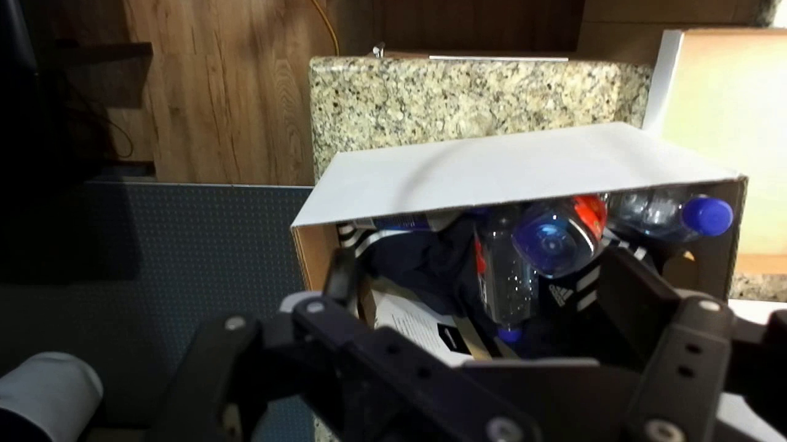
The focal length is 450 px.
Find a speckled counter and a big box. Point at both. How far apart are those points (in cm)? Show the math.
Speckled counter: at (479, 98), depth ≈ 60.2 cm
Big box: at (491, 177), depth ≈ 43.9 cm
Gap in the image plane ≈ 12.4 cm
Depth gap = 60.2 − 43.9 = 16.3 cm
Distance = √(gap in the image plane² + depth gap²) = √(12.4² + 16.3²) = 20.5 cm
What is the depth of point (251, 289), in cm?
172.3
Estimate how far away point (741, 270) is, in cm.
67.6
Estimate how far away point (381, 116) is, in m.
0.614
